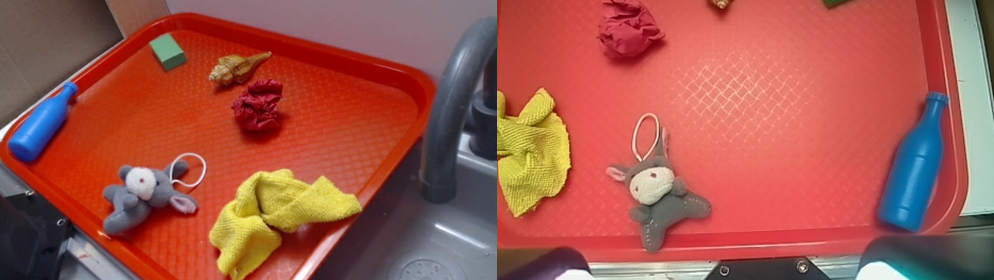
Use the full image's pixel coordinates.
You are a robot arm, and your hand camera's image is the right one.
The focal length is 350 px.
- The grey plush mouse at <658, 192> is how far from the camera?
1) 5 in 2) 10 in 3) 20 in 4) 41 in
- 2
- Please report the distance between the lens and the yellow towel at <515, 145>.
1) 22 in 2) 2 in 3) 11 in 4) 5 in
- 3
